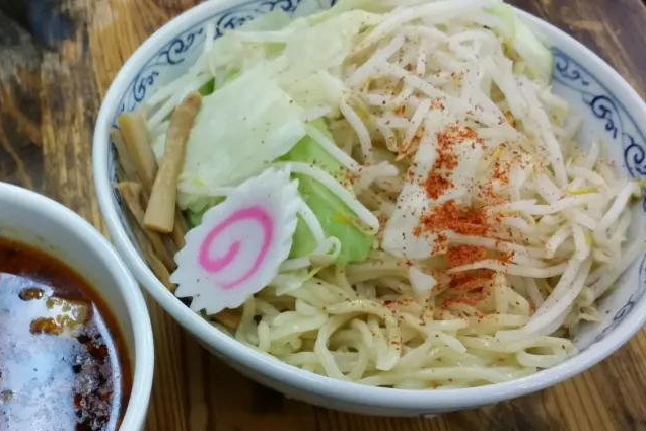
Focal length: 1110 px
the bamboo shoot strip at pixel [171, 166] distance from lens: 33cm
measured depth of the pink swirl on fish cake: 31cm
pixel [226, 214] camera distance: 32cm
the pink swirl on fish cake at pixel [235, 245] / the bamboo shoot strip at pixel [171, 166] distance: 4cm
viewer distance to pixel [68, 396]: 27cm
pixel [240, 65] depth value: 35cm
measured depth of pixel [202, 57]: 36cm
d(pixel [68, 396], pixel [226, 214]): 8cm
